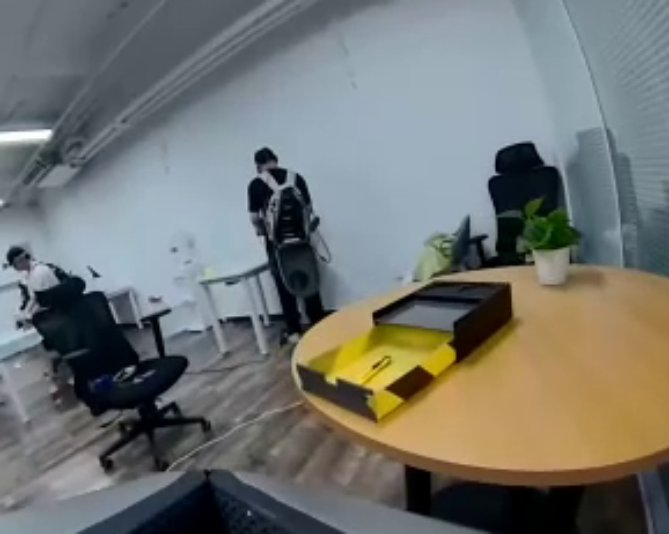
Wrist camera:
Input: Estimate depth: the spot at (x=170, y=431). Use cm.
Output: Approximately 182.5cm.
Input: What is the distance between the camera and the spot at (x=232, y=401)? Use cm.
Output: Approximately 213.4cm.
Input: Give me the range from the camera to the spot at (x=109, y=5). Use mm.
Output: Approximately 2635mm.
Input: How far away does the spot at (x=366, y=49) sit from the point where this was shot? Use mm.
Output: Approximately 2804mm.
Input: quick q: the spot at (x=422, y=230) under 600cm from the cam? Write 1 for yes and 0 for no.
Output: 1
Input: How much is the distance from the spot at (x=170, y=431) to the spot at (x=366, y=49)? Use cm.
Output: Approximately 325.0cm.
